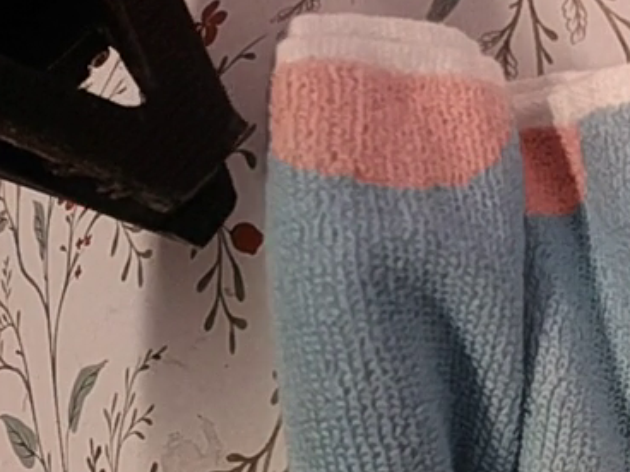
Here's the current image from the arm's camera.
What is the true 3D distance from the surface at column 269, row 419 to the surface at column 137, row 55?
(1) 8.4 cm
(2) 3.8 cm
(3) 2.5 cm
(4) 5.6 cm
(1) 8.4 cm
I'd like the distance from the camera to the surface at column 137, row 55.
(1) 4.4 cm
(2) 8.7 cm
(2) 8.7 cm
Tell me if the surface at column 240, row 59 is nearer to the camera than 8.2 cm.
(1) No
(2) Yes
(1) No
